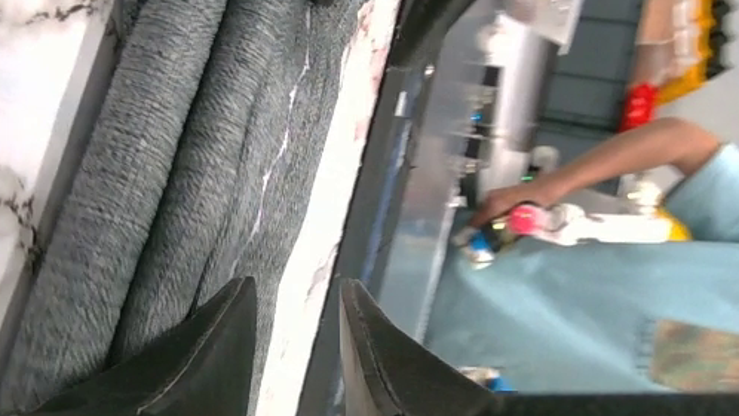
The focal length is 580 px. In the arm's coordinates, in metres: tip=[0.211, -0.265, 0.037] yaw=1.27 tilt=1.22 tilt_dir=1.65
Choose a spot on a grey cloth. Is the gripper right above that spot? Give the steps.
Grey cloth: at (186, 201)
Where the gripper would land: (205, 272)
Offset right in the picture: about -0.030 m
Offset up in the picture: about 0.040 m
Picture right, in the arm's axes = (cos(yaw), sin(yaw)) = (cos(1.27), sin(1.27)) = (0.296, 0.955)
Picture up, in the arm's axes = (-sin(yaw), cos(yaw)) = (-0.955, 0.296)
Move = offset right * picture right + offset up * picture up = -0.030 * (0.296, 0.955) + 0.040 * (-0.955, 0.296) = (-0.047, -0.017) m
Goal = tip + move = (0.211, -0.265) + (-0.047, -0.017) = (0.164, -0.282) m
Distance to move = sqrt((-0.047)^2 + (-0.017)^2) = 0.050 m
Lined up (within 0.02 m)? 0.050 >= 0.02, so no
